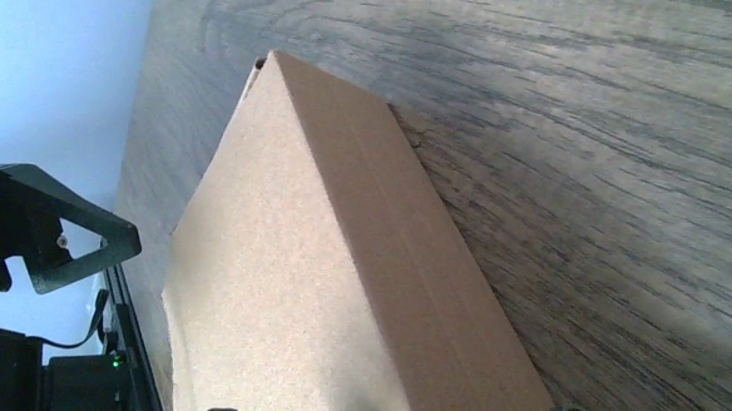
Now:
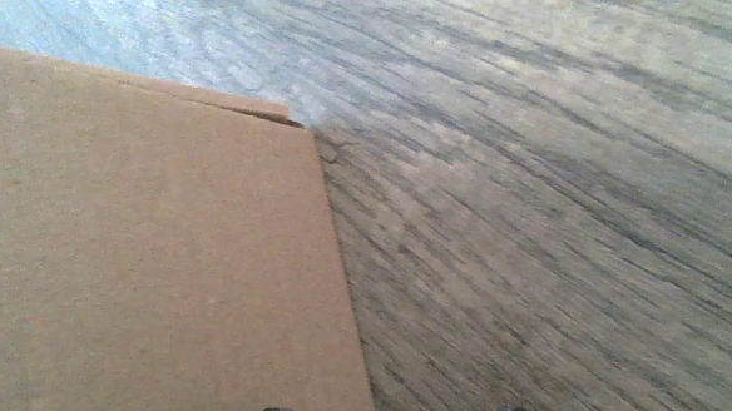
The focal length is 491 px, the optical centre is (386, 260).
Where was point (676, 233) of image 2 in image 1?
[679, 154]
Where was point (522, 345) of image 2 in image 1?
[565, 262]
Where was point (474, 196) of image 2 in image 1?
[527, 153]
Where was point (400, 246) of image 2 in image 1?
[470, 201]
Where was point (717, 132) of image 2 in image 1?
[705, 73]
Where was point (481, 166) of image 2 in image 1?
[532, 129]
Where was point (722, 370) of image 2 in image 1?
[719, 252]
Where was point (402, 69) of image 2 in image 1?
[471, 67]
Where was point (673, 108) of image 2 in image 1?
[673, 62]
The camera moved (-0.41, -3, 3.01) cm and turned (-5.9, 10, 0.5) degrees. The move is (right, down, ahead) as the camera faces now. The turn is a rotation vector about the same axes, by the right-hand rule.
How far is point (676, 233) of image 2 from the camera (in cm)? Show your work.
Match in image 1: (679, 154)
Lens distortion: small
Without the rotation = (679, 154) rotated by (5.9, -10, -0.5) degrees = (578, 109)
Shift in y = 109 − 233 = -124 px
Pixels from centre = 109 − 260 = -151 px
Depth = (focal length × move down − pixels from centre × move ahead) ÷ shift = (491 × (-3) − (-151) × 3.01) ÷ (-124) = (-1473 − (-454.51)) ÷ (-124) = -1018.49 ÷ (-124) = 8.2 cm
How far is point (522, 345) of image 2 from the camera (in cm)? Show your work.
Match in image 1: (565, 262)
Lens distortion: small
Without the rotation = (565, 262) rotated by (5.9, -10, -0.5) degrees = (473, 211)
Shift in y = 211 − 345 = -134 px
Pixels from centre = 211 − 260 = -49 px
Depth = (focal length × move down − pixels from centre × move ahead) ÷ shift = (491 × (-3) − (-49) × 3.01) ÷ (-134) = (-1473 − (-147.49)) ÷ (-134) = -1325.51 ÷ (-134) = 9.9 cm
